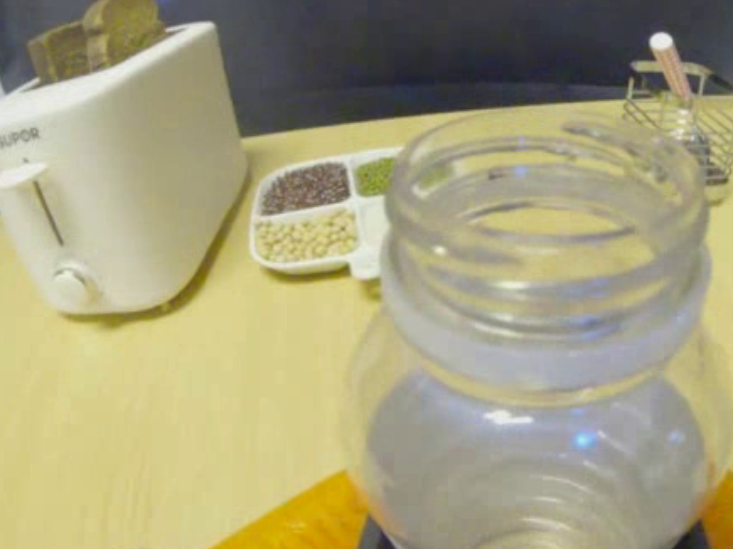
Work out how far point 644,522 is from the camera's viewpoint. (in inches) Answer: 2.9 inches.
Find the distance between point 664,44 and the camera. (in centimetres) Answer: 25.9 centimetres.
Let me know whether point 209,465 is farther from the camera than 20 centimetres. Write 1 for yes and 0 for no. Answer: 1
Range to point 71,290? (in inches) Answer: 12.1 inches.
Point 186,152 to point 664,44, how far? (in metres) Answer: 0.304 metres.
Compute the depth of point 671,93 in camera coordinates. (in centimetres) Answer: 30.4 centimetres.
